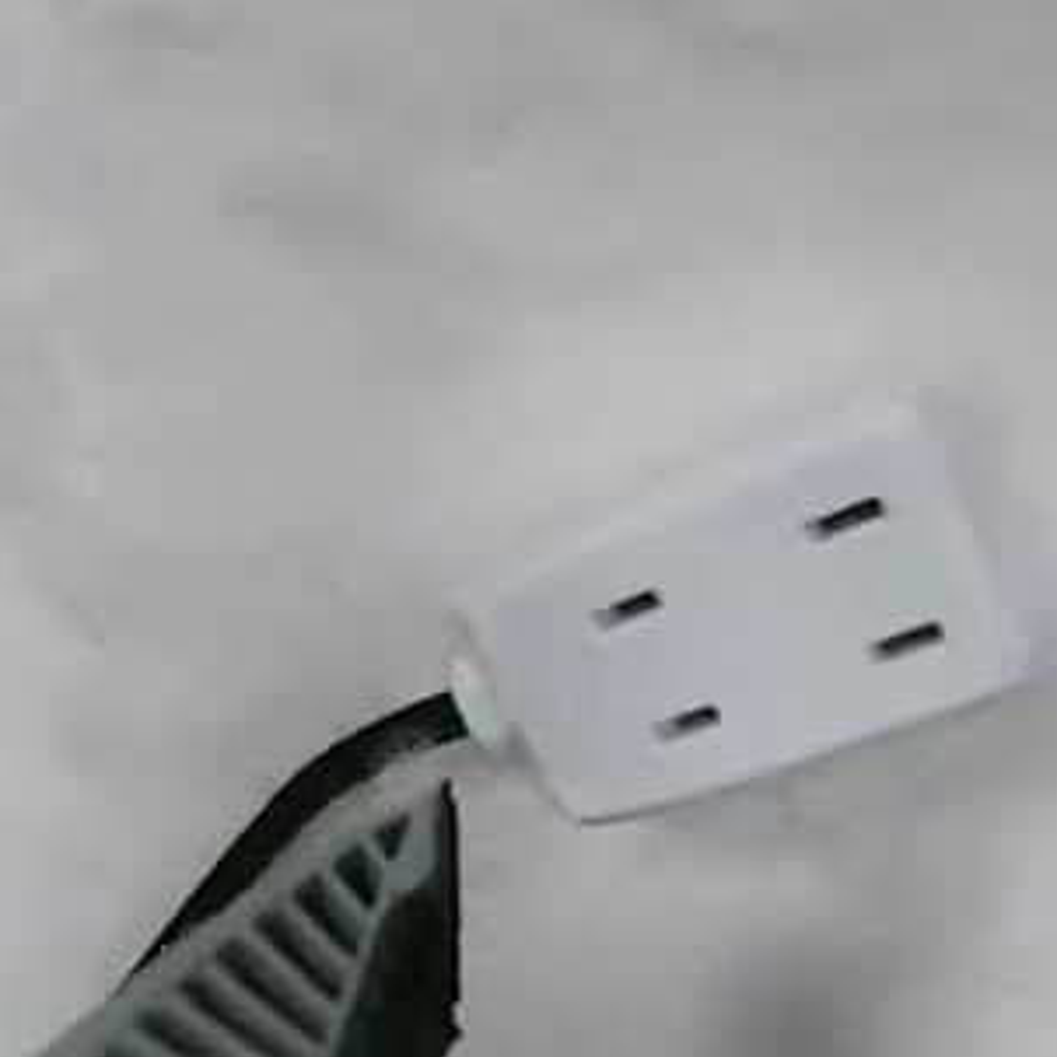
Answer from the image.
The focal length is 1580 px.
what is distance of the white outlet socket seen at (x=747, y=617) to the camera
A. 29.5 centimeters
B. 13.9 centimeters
B
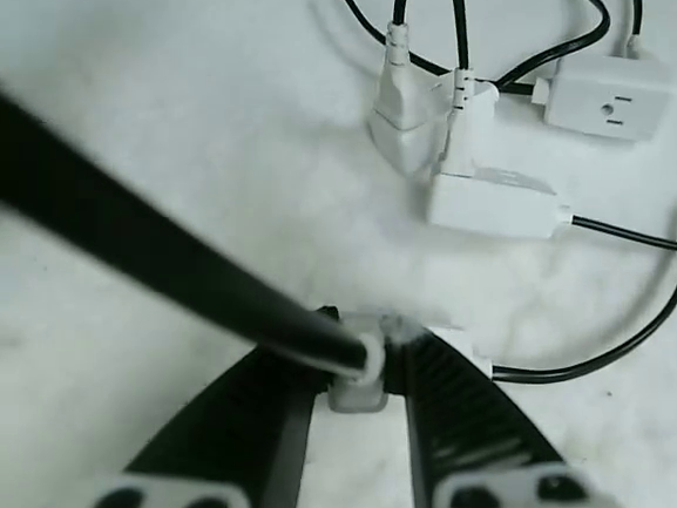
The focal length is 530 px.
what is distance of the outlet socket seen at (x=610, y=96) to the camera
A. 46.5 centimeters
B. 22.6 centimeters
B
